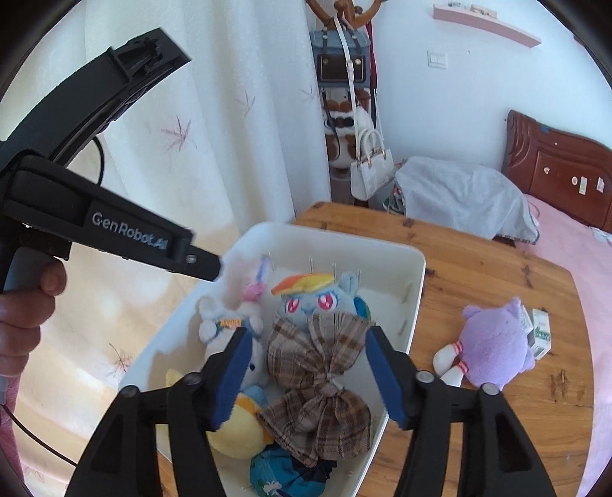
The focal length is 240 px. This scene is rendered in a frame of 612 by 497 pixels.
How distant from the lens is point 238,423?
0.156m

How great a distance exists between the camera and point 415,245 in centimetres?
39.0

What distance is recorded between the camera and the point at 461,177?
658mm

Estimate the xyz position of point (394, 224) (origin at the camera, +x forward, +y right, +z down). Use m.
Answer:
(0.442, 0.167, -0.089)

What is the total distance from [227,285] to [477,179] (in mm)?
839

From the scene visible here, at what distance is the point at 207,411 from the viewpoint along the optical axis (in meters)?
0.063

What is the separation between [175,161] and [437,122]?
41.58 inches

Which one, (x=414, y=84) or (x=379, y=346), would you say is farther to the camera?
(x=414, y=84)

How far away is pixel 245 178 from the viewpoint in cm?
41.6

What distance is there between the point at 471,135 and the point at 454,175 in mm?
360

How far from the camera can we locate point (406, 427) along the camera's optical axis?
0.214ft

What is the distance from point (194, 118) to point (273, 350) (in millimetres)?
314

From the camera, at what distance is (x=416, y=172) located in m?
0.726

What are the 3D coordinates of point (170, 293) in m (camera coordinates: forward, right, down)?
(0.317, -0.215, 0.037)

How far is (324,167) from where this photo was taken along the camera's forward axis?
0.574 m

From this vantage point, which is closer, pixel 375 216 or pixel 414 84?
pixel 375 216

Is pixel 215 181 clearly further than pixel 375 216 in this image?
No

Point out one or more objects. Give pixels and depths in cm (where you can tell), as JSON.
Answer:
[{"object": "bin", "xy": [344, 237], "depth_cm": 29.0}, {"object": "wooden table", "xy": [497, 260], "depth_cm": 33.3}, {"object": "pink packet", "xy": [256, 287]}, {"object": "plaid bow", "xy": [317, 367], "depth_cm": 19.8}, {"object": "purple plush", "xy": [493, 348], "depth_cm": 17.3}, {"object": "white handbag", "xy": [371, 172], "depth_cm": 71.9}]
